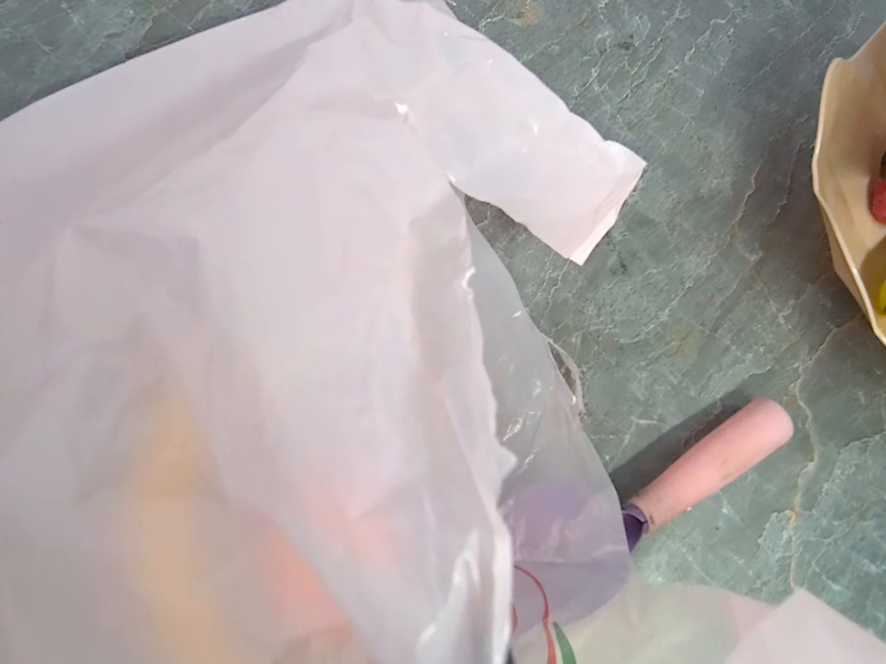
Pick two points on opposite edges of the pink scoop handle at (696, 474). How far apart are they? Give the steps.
Physical size ≈ 9.2 cm
Opposite edges: (643, 513), (784, 410)
Apparent size = √((784 - 643)² + (513 - 410)²) = 175 px
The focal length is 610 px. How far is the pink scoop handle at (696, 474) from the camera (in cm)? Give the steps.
Depth = focal length · physical size / apparent size = 610 · 9.2 / 175 = 32.1 cm
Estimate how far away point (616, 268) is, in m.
0.35
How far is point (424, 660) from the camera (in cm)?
8.4
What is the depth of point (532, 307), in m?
0.33
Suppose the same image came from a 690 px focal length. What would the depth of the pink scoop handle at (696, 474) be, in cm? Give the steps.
Depth = focal length · physical size / apparent size = 690 · 9.2 / 175 = 36.3 cm
